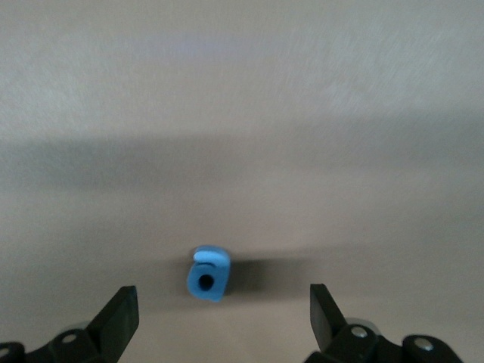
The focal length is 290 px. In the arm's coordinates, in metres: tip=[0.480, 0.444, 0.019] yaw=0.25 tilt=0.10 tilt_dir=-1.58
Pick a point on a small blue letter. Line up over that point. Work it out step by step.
Small blue letter: pixel (208, 274)
Spot straight below the gripper: (226, 276)
Error right in the picture ~ -0.012 m
Error up in the picture ~ -0.001 m
Picture right, in the arm's axes = (cos(yaw), sin(yaw)) = (cos(0.25), sin(0.25)) = (0.969, 0.247)
Picture up, in the arm's axes = (-sin(yaw), cos(yaw)) = (-0.247, 0.969)
Move = error right * picture right + error up * picture up = -0.012 * (0.969, 0.247) + (-0.001) * (-0.247, 0.969) = (-0.011, -0.004) m
Target = tip + move = (0.480, 0.444) + (-0.011, -0.004) = (0.469, 0.440) m
Length of the move = sqrt((-0.011)**2 + (-0.004)**2) = 0.012 m
Lined up already (within 0.02 m)? 0.012 < 0.02, so yes
